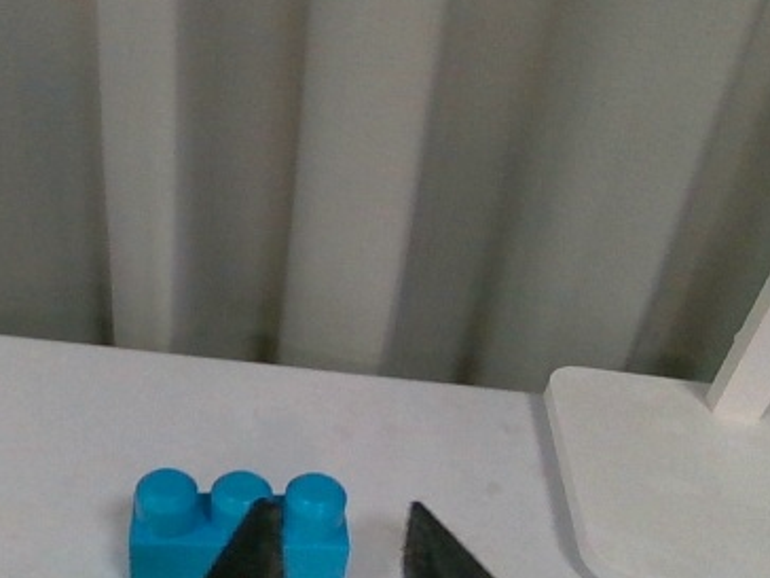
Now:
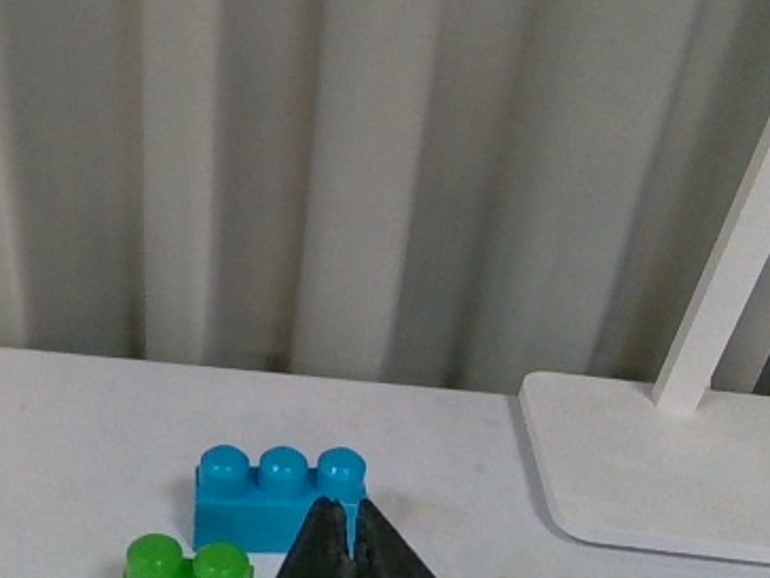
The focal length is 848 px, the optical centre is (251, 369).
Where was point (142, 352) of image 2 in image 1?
[108, 330]
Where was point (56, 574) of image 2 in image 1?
out of view
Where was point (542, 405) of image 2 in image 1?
[573, 409]
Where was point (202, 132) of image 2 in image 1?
[162, 71]
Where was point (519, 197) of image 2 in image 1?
[552, 156]
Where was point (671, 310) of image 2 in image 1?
[732, 295]
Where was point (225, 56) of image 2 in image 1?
out of view
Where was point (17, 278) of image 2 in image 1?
out of view
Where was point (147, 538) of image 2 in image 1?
out of view
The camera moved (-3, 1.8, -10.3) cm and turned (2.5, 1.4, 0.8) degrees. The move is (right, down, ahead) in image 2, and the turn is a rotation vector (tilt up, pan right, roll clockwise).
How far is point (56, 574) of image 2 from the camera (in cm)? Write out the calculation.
Match in image 1: out of view, so can't triangulate
Depth by eye ≈ 46.5 cm
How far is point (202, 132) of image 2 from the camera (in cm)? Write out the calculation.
Match in image 1: (162, 71)
Lens distortion: small
With the camera's turn undone = (162, 71) rotated by (-2.5, -1.4, -0.8) degrees = (139, 113)
Shift in x = 139 - 202 = -63 px
Pixels from centre = 139 - 251 = -112 px
Depth = (focal length * move right - pixels from centre * move ahead) / shift = (848 * (-3) - (-112) * (-10.3)) / (-63) = (-2544 - 1153.6) / (-63) = -3697.6 / (-63) = 58.7 cm
